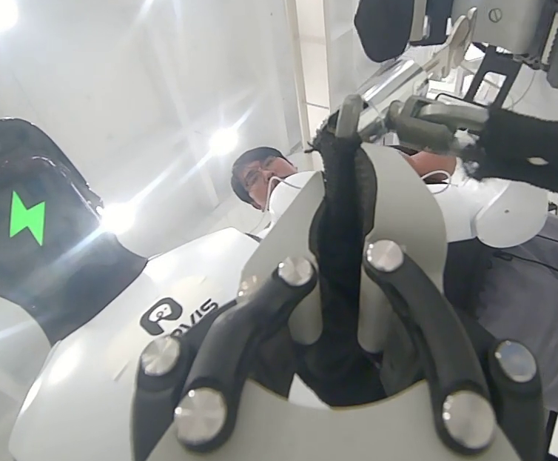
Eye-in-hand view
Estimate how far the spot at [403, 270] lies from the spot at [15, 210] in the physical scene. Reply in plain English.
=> Straight-line distance, the spot at [15, 210] to the spot at [403, 270]: 457 millimetres.
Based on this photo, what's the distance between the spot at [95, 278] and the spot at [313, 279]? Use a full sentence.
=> The 3D distance between the spot at [95, 278] and the spot at [313, 279] comes to 441 millimetres.
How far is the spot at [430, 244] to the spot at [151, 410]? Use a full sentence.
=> In the real scene, the spot at [430, 244] and the spot at [151, 410] are separated by 75 millimetres, point to point.
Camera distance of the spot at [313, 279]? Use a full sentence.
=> The estimated depth of the spot at [313, 279] from the camera is 88 millimetres.
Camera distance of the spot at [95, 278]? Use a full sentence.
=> The spot at [95, 278] sits 466 millimetres from the camera.
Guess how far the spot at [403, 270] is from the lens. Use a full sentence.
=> The depth at the spot at [403, 270] is 82 millimetres.
